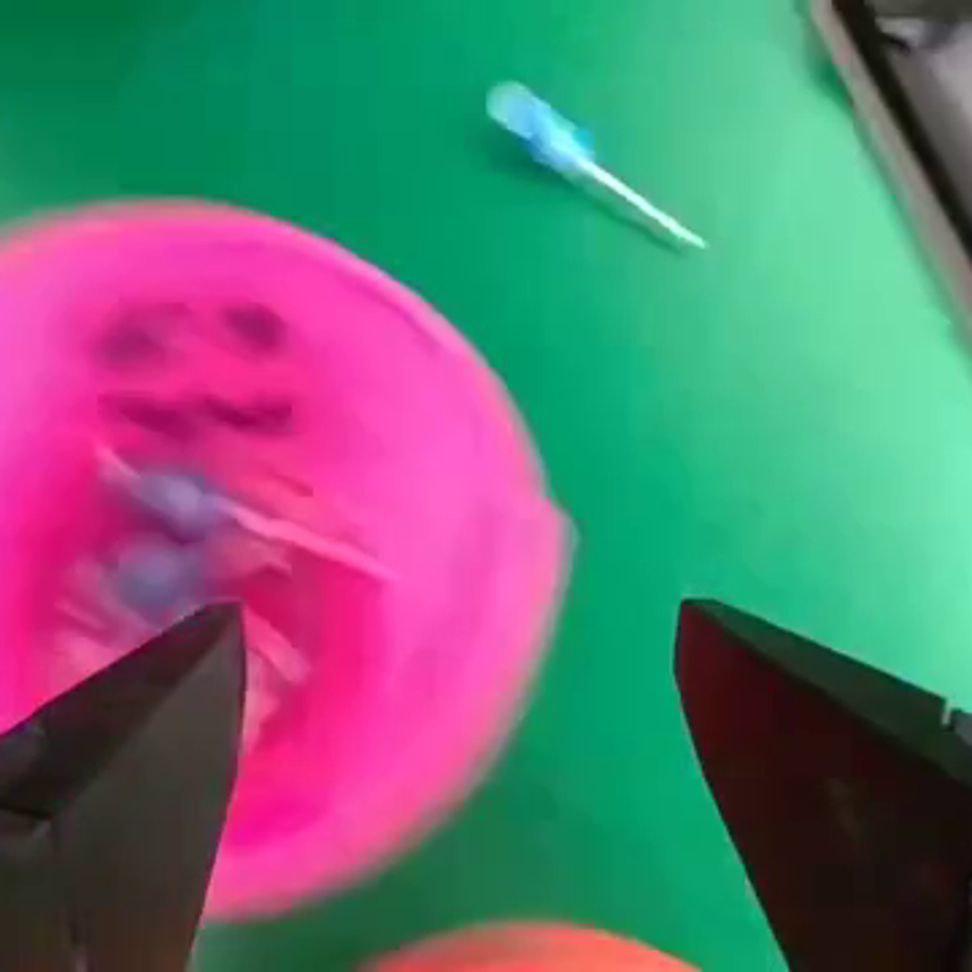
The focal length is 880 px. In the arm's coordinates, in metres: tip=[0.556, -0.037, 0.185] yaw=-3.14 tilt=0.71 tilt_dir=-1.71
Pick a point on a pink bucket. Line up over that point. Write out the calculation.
Pink bucket: at (149, 514)
Spot straight below the gripper: (355, 735)
Gap right in the image ≈ -0.066 m
Gap up in the image ≈ 0.062 m
Image right, in the arm's axes = (cos(yaw), sin(yaw)) = (cos(-3.14), sin(-3.14)) = (-1.000, -0.002)
Image up, in the arm's axes = (-sin(yaw), cos(yaw)) = (0.002, -1.000)
Move = gap right × image right + gap up × image up = -0.066 × (-1.000, -0.002) + 0.062 × (0.002, -1.000) = (0.066, -0.062) m
Target = tip + move = (0.556, -0.037) + (0.066, -0.062) = (0.622, -0.099) m
Length of the move = √(0.066² + (-0.062)²) = 0.091 m
Already lined up (within 0.02 m)? 0.091 ≥ 0.02, so no
